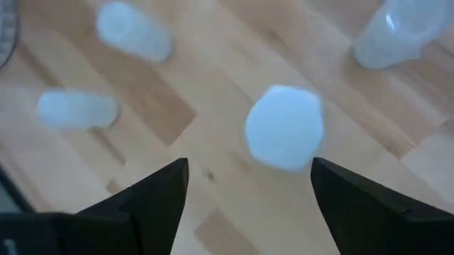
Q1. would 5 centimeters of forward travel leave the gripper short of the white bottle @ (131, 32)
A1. yes

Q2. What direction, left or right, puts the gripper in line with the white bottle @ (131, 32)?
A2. left

